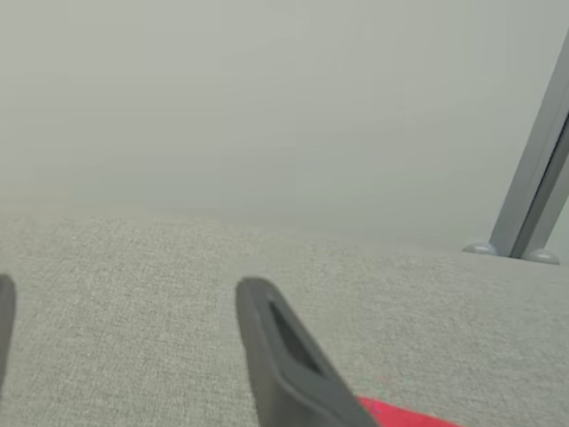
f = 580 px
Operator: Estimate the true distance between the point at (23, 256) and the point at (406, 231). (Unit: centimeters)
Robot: Just about 50.8 cm.
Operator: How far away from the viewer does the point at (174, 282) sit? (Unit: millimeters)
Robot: Close to 331 mm.
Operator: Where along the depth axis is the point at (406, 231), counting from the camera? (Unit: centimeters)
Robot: Roughly 74.5 cm from the viewpoint.
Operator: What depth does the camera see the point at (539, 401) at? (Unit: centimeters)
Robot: Estimated at 28.8 cm.
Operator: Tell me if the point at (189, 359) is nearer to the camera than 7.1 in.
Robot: no
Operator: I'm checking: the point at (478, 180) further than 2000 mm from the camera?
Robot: no
